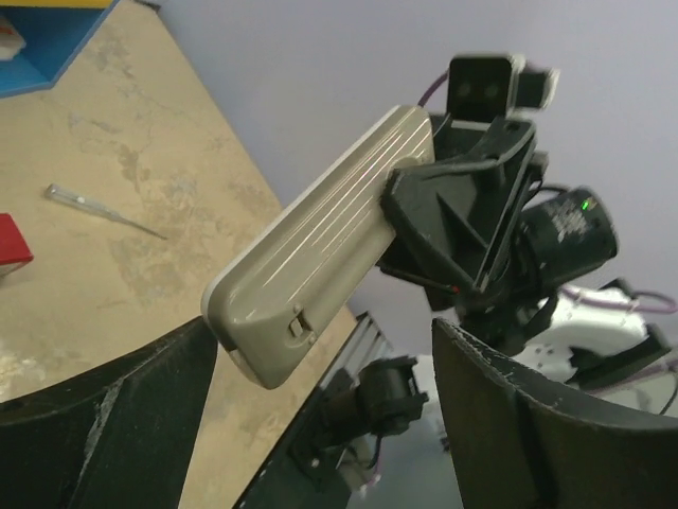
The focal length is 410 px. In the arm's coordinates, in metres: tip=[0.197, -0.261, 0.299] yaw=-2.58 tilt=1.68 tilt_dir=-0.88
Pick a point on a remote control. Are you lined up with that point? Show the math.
Remote control: at (317, 249)
Where the gripper would land, going straight down: (322, 326)
Offset right in the image ≈ -0.022 m
Offset up in the image ≈ 0.008 m
Image right, in the arm's axes = (cos(yaw), sin(yaw)) = (cos(-2.58), sin(-2.58)) = (-0.846, -0.533)
Image up, in the arm's axes = (-sin(yaw), cos(yaw)) = (0.533, -0.846)
Move = offset right × image right + offset up × image up = -0.022 × (-0.846, -0.533) + 0.008 × (0.533, -0.846) = (0.023, 0.005) m
New position = tip + move = (0.197, -0.261) + (0.023, 0.005) = (0.220, -0.256) m
Length of the move = √(0.023² + 0.005²) = 0.024 m
Lined up (within 0.02 m)? 0.024 ≥ 0.02, so no
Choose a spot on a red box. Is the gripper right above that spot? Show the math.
Red box: at (9, 252)
Where the gripper would land, going straight down: (322, 326)
Offset right in the image ≈ -0.099 m
Offset up in the image ≈ 0.145 m
Image right, in the arm's axes = (cos(yaw), sin(yaw)) = (cos(-2.58), sin(-2.58)) = (-0.846, -0.533)
Image up, in the arm's axes = (-sin(yaw), cos(yaw)) = (0.533, -0.846)
Move = offset right × image right + offset up × image up = -0.099 × (-0.846, -0.533) + 0.145 × (0.533, -0.846) = (0.161, -0.070) m
New position = tip + move = (0.197, -0.261) + (0.161, -0.070) = (0.358, -0.331) m
Length of the move = √(0.161² + (-0.070)²) = 0.176 m
Lined up (within 0.02 m)? 0.176 ≥ 0.02, so no
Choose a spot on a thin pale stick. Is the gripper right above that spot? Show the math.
Thin pale stick: at (101, 209)
Where the gripper would land, going straight down: (322, 326)
Offset right in the image ≈ -0.069 m
Offset up in the image ≈ 0.286 m
Image right, in the arm's axes = (cos(yaw), sin(yaw)) = (cos(-2.58), sin(-2.58)) = (-0.846, -0.533)
Image up, in the arm's axes = (-sin(yaw), cos(yaw)) = (0.533, -0.846)
Move = offset right × image right + offset up × image up = -0.069 × (-0.846, -0.533) + 0.286 × (0.533, -0.846) = (0.211, -0.205) m
New position = tip + move = (0.197, -0.261) + (0.211, -0.205) = (0.408, -0.466) m
Length of the move = √(0.211² + (-0.205)²) = 0.294 m
Lined up (within 0.02 m)? 0.294 ≥ 0.02, so no
